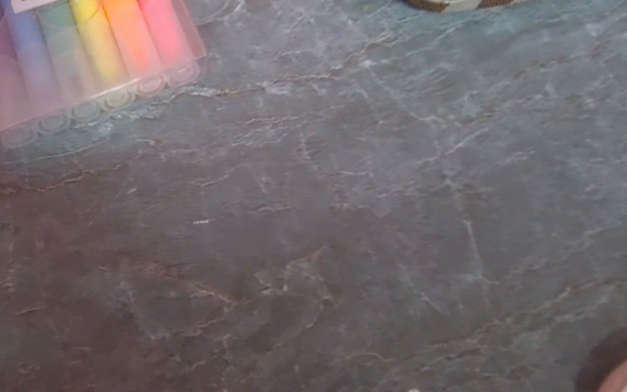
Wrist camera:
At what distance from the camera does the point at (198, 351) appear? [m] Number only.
0.18

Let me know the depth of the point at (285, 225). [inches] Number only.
8

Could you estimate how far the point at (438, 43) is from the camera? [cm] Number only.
25

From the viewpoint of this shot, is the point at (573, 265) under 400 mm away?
yes

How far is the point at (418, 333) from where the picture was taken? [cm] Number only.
20

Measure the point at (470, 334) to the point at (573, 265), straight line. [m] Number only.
0.05

